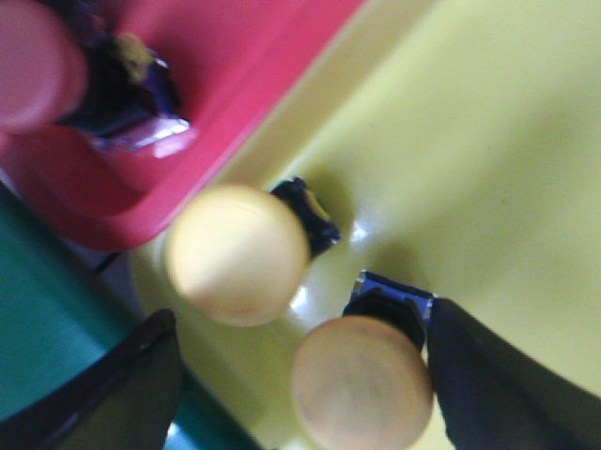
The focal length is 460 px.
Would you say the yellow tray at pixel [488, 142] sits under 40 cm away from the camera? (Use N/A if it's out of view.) Yep
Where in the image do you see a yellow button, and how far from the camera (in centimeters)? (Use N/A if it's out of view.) [362, 382], 10.8 cm
